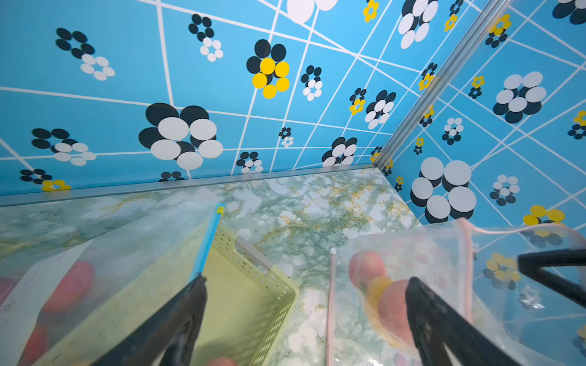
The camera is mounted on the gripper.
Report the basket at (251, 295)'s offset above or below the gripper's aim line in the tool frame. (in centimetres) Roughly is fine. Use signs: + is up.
-29

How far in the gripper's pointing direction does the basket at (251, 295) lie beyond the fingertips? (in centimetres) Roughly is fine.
19

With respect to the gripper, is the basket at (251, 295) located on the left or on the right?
left

